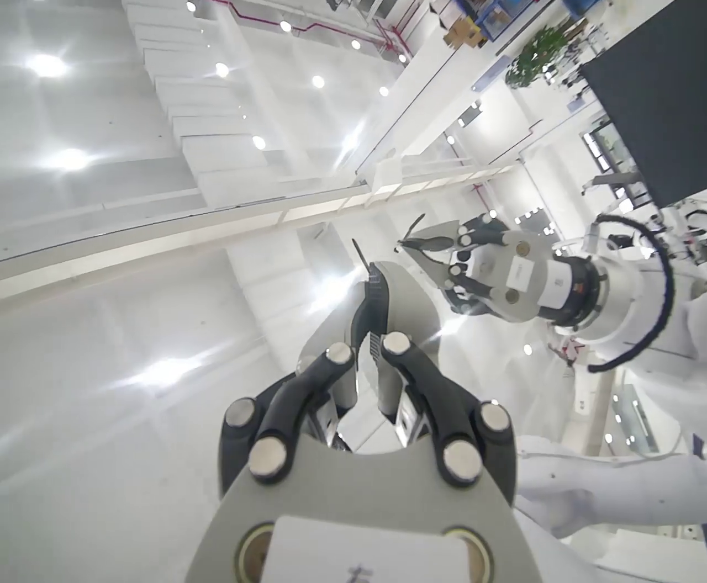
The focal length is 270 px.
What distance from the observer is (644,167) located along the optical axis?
1.065m

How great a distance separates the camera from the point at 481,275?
8.63 inches

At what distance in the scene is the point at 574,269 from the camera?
0.210 meters

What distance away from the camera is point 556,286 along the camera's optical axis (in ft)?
0.685

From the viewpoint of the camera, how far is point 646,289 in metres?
0.193

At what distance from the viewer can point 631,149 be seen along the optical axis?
1078 millimetres

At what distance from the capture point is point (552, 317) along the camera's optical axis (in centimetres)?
21.2

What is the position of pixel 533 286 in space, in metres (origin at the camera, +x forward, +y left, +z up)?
(0.211, -0.142, -0.009)

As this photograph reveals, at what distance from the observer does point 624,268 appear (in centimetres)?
20.4

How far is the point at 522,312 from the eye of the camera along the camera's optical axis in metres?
0.206
